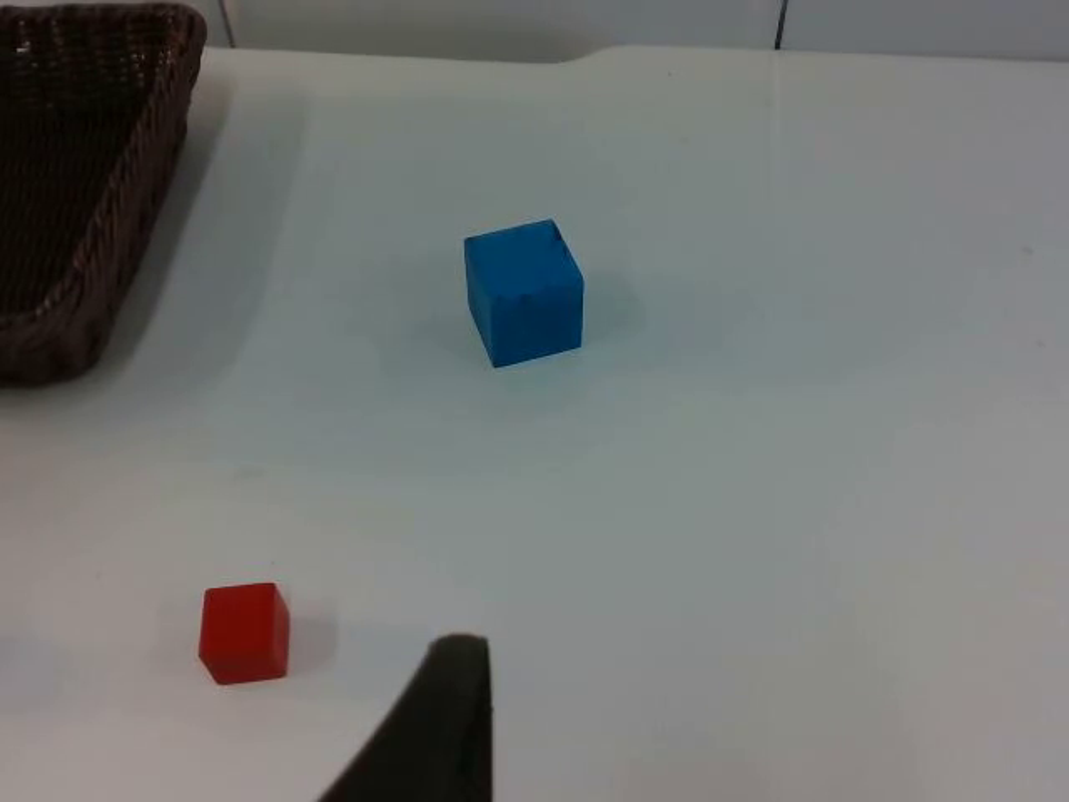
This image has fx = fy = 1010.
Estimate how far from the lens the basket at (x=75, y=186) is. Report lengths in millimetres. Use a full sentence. The distance between the lens and the basket at (x=75, y=186) is 626 mm.
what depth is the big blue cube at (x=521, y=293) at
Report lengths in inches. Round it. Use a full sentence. The z-distance from the camera to the big blue cube at (x=521, y=293) is 19 in.
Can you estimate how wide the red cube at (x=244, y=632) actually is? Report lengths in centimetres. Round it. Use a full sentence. The width of the red cube at (x=244, y=632) is 4 cm.
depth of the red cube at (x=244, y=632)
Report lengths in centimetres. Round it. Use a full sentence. The camera sees the red cube at (x=244, y=632) at a depth of 40 cm.
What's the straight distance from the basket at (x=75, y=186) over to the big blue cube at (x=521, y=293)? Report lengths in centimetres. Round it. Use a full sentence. The vector from the basket at (x=75, y=186) to the big blue cube at (x=521, y=293) has a length of 31 cm.
